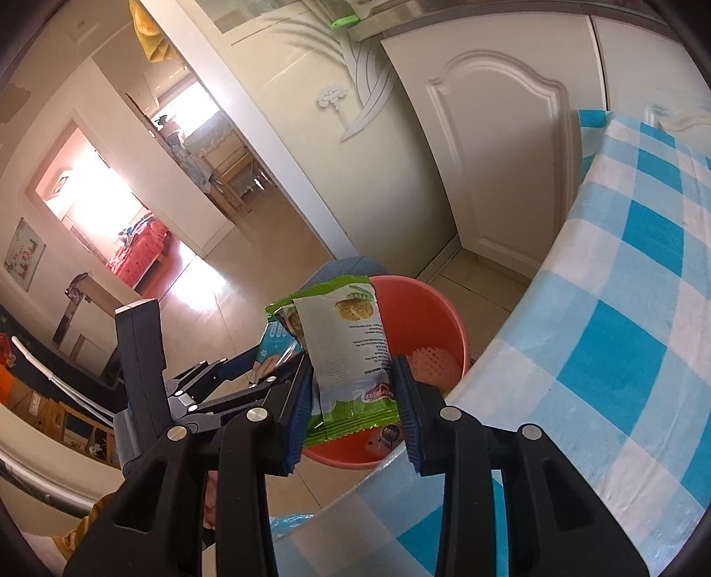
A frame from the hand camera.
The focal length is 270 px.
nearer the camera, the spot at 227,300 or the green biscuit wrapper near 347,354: the green biscuit wrapper near 347,354
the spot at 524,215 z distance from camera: 0.491 m
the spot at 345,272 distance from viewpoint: 0.416 m
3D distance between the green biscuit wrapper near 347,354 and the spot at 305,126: 0.521 m
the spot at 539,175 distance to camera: 0.380 m
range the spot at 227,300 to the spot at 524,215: 1.593 m
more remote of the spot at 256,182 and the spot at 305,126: the spot at 256,182
